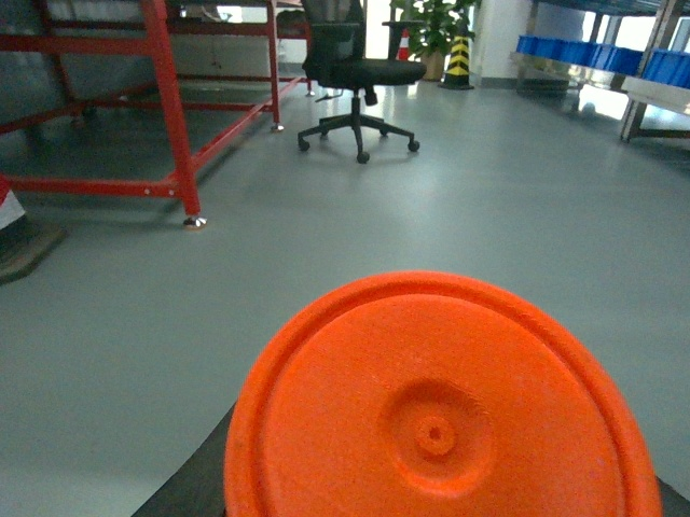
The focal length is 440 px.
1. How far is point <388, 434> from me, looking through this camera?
It's about 7.1 centimetres away.
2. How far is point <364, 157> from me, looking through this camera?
It's about 212.5 centimetres away.
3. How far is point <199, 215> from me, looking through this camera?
It's about 154.0 centimetres away.
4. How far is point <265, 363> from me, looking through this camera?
It's about 7.1 centimetres away.
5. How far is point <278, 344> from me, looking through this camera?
It's about 7.1 centimetres away.
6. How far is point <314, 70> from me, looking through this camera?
It's about 208.2 centimetres away.
